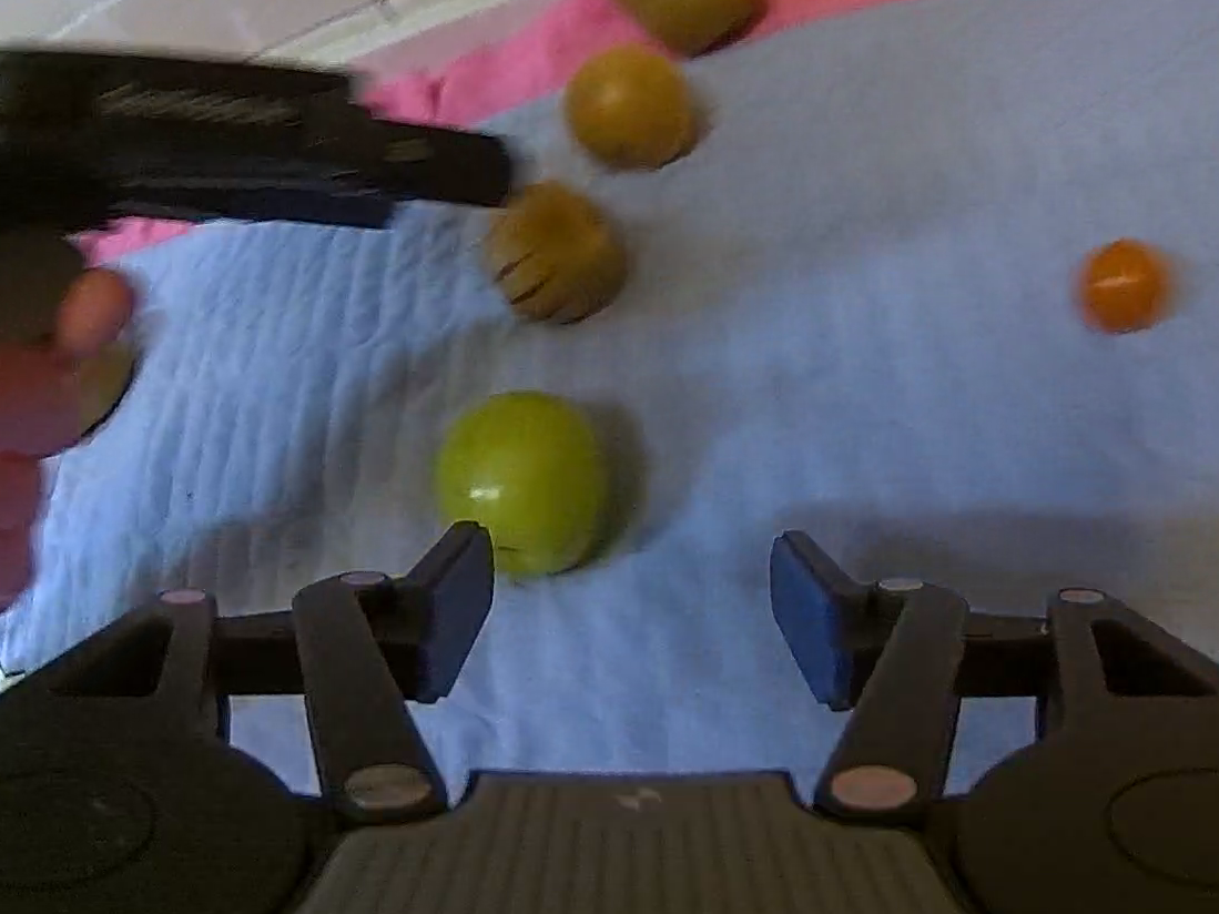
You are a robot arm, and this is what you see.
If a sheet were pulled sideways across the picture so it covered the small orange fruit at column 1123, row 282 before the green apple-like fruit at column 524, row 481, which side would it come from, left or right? Right.
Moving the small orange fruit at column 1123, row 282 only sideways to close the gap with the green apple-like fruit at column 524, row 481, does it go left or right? Left.
